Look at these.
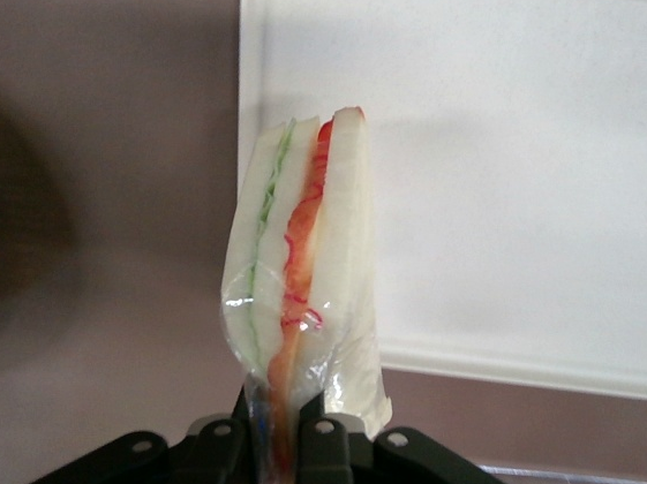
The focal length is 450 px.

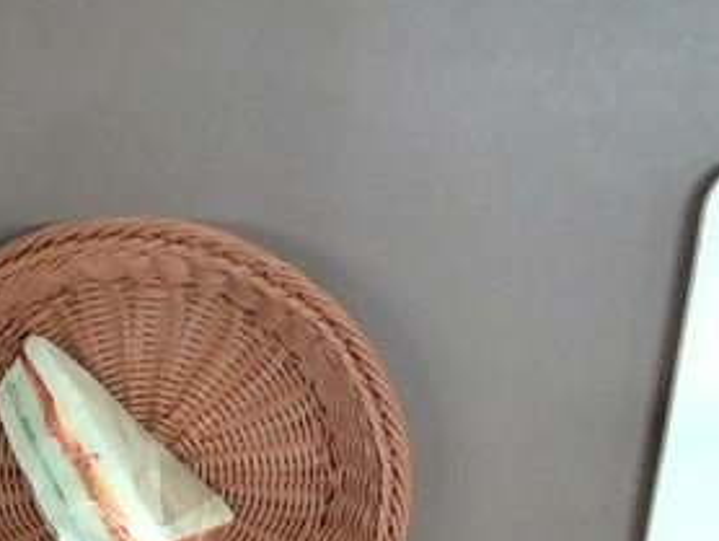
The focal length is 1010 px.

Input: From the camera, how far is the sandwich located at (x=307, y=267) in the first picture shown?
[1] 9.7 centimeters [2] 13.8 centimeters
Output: [2] 13.8 centimeters
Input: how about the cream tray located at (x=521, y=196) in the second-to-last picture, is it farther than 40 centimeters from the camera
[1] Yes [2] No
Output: [2] No
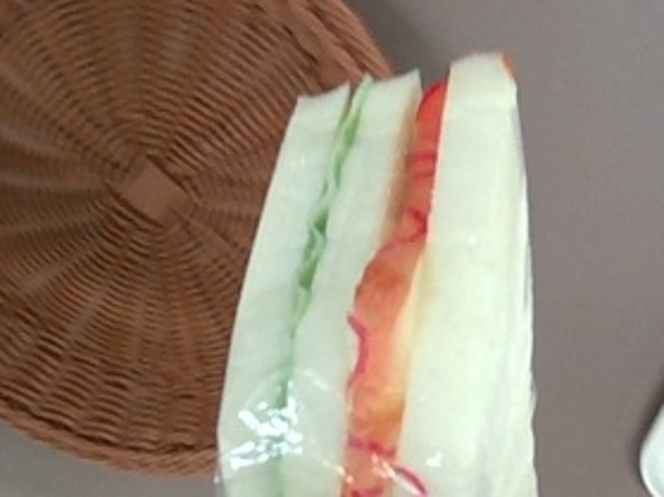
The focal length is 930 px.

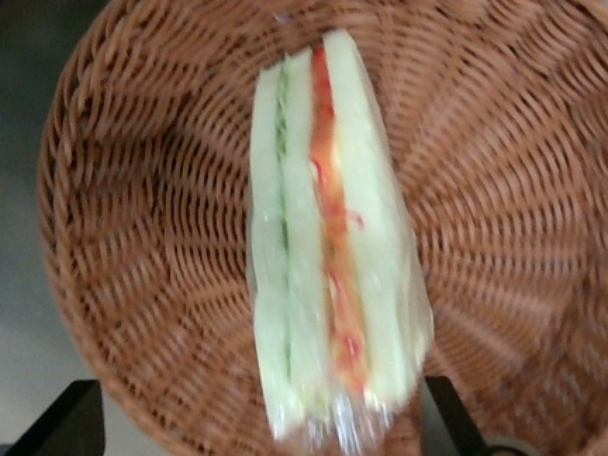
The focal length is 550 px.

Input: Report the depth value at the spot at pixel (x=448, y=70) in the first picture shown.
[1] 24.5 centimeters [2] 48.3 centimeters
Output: [1] 24.5 centimeters
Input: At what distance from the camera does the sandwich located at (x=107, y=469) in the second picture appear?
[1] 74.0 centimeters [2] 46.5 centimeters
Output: [2] 46.5 centimeters
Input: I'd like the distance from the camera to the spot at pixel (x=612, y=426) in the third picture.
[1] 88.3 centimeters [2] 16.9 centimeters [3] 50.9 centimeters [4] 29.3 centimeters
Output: [3] 50.9 centimeters
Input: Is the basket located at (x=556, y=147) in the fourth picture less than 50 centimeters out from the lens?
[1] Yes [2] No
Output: [1] Yes
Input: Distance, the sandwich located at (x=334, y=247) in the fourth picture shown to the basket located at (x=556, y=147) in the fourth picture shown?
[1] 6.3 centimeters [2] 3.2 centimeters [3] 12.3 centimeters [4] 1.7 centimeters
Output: [3] 12.3 centimeters
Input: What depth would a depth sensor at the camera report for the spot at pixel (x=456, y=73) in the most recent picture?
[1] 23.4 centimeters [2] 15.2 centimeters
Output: [1] 23.4 centimeters
